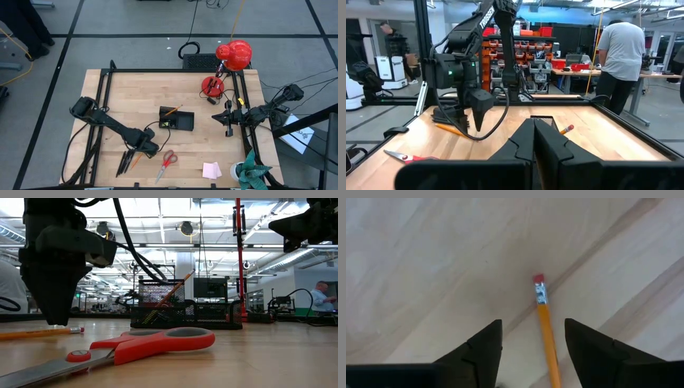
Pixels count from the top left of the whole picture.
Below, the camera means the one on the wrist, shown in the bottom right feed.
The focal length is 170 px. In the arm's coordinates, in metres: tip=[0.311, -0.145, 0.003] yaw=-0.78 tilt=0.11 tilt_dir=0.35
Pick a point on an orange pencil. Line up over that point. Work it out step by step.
Orange pencil: at (545, 322)
Where the gripper would land: (530, 317)
Gap right in the picture ≈ 0.011 m
Gap up in the picture ≈ -0.003 m
Picture right, in the arm's axes = (cos(yaw), sin(yaw)) = (cos(-0.78), sin(-0.78)) = (0.711, -0.703)
Picture up, in the arm's axes = (-sin(yaw), cos(yaw)) = (0.703, 0.711)
Move = gap right · picture right + gap up · picture up = 0.011 · (0.711, -0.703) + (-0.003) · (0.703, 0.711) = (0.006, -0.010) m
Target = tip + move = (0.311, -0.145) + (0.006, -0.010) = (0.317, -0.155) m
Length of the move = √(0.006² + (-0.010)²) = 0.012 m
Lined up before the move (within 0.02 m)? 0.012 < 0.02, so yes
